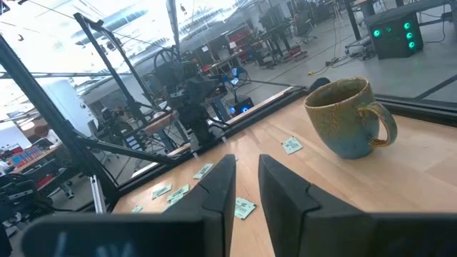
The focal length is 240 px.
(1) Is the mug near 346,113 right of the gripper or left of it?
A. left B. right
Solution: B.
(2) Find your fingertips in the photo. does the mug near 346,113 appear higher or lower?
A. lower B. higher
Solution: B.
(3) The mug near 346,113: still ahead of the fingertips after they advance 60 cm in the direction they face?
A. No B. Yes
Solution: A.
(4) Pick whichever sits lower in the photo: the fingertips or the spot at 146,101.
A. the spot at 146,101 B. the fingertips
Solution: B.
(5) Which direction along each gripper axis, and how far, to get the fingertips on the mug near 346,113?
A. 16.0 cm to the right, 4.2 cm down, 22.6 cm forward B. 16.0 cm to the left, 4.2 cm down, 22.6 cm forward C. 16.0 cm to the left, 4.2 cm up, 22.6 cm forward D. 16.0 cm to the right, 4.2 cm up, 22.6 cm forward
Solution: A.
